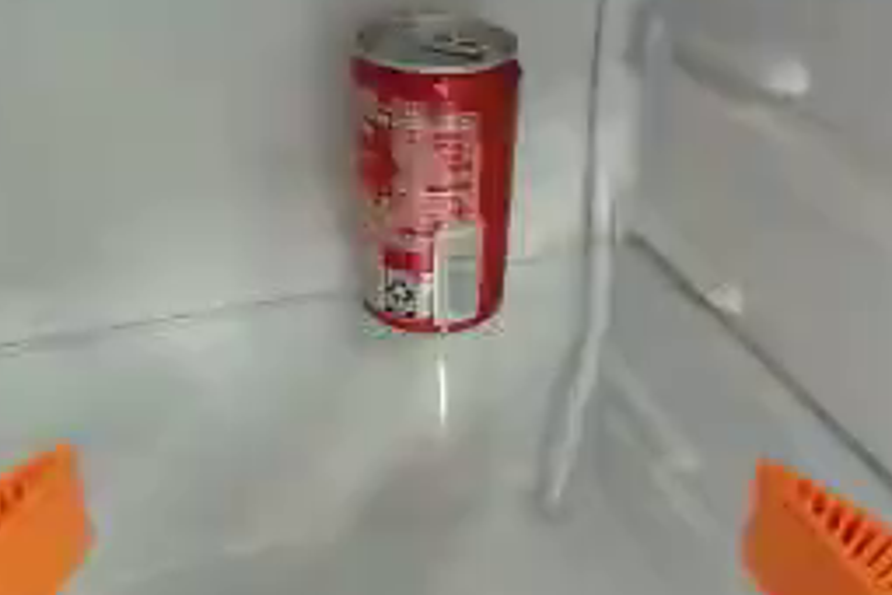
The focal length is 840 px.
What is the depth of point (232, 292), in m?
0.342
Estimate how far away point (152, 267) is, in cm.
32.5
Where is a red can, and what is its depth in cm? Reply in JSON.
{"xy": [435, 78], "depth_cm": 25.9}
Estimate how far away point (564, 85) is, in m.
0.343
